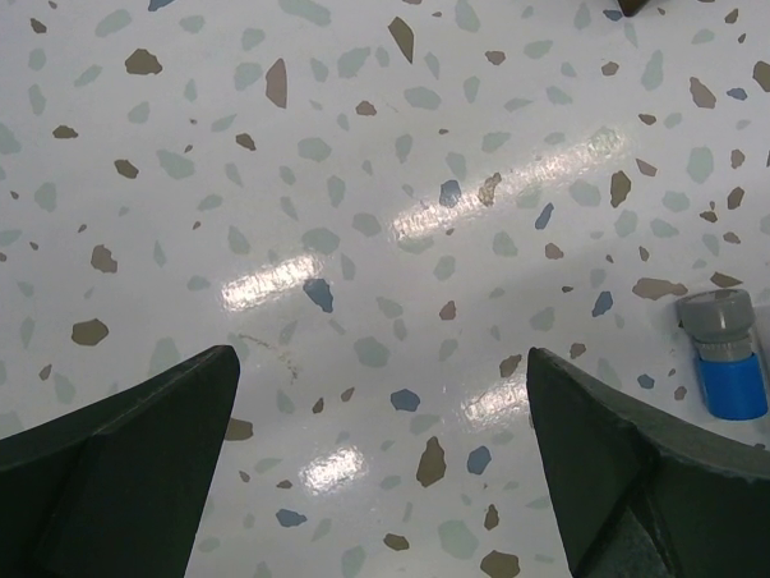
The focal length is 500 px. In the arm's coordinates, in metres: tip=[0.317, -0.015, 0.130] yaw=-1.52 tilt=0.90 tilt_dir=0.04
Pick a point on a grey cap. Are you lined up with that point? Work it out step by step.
Grey cap: at (722, 354)
Going straight down, the gripper lands at: (386, 334)
Gap right in the image: about 0.177 m
Gap up in the image: about -0.010 m
Image right, in the arm's axes = (cos(yaw), sin(yaw)) = (cos(-1.52), sin(-1.52)) = (0.051, -0.999)
Image up, in the arm's axes = (-sin(yaw), cos(yaw)) = (0.999, 0.051)
Move = gap right * image right + gap up * image up = 0.177 * (0.051, -0.999) + (-0.010) * (0.999, 0.051) = (-0.001, -0.177) m
New position = tip + move = (0.317, -0.015) + (-0.001, -0.177) = (0.316, -0.192) m
Length of the move = sqrt((-0.001)^2 + (-0.177)^2) = 0.177 m
Lined up (within 0.02 m)? 0.177 >= 0.02, so no
